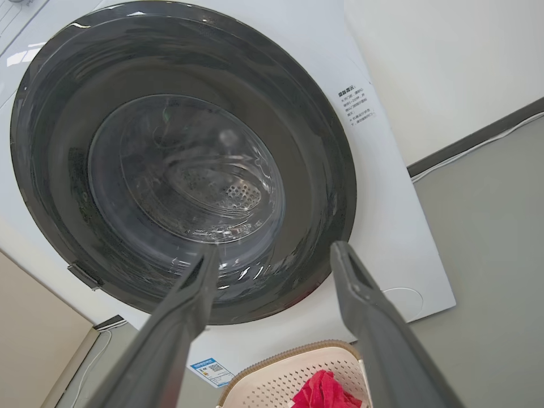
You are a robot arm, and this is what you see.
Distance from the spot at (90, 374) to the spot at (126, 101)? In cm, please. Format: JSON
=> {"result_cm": 142.1}
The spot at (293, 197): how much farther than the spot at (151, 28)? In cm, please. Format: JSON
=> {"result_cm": 10.5}
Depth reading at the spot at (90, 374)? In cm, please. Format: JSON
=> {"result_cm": 123.6}
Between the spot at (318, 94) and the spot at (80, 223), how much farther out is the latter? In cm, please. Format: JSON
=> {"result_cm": 14.2}
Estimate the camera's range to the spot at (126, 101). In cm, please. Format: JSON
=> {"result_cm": 35.2}
